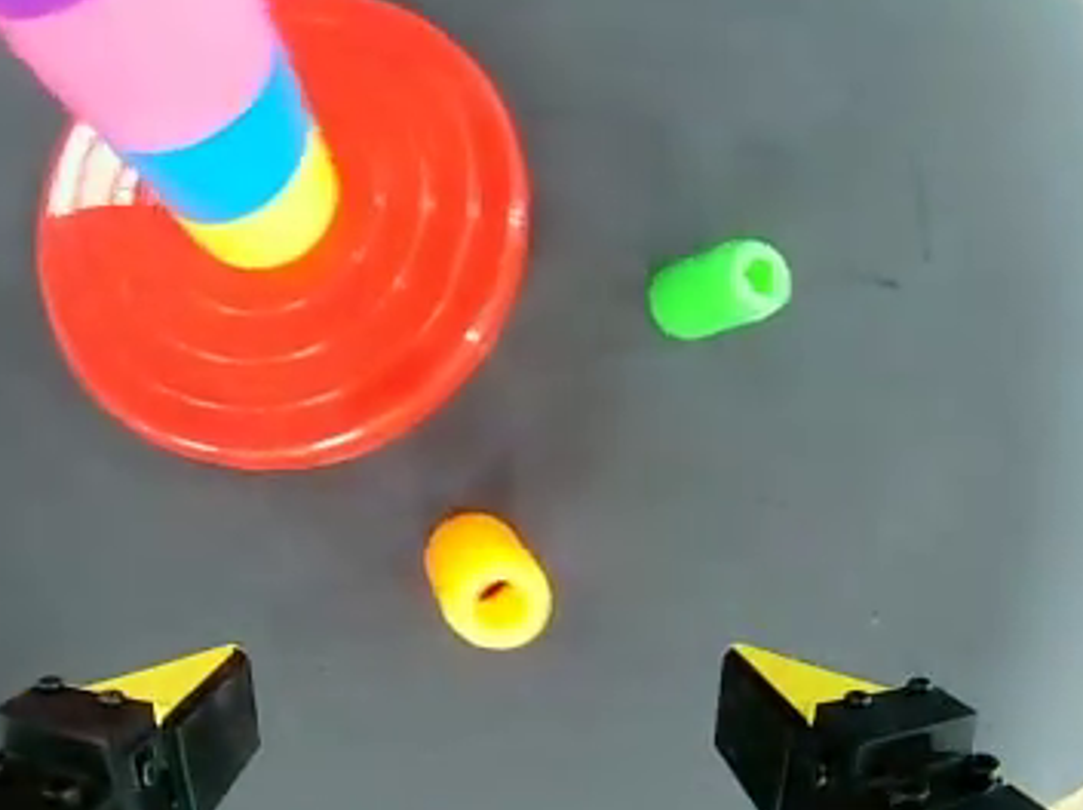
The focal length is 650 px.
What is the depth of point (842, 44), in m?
0.240
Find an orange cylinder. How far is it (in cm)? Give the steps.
Location: (489, 581)
Opposite edges: (447, 622), (523, 546)
Apparent size = √((523 - 447)² + (622 - 546)²) = 107 px
Actual size ≈ 3.0 cm
Distance from the camera = focal length × actual size / apparent size = 650 × 3.0 / 107 = 18.2 cm
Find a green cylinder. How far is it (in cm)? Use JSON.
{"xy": [734, 283], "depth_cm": 17.8}
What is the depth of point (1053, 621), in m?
0.281
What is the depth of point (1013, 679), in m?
0.277
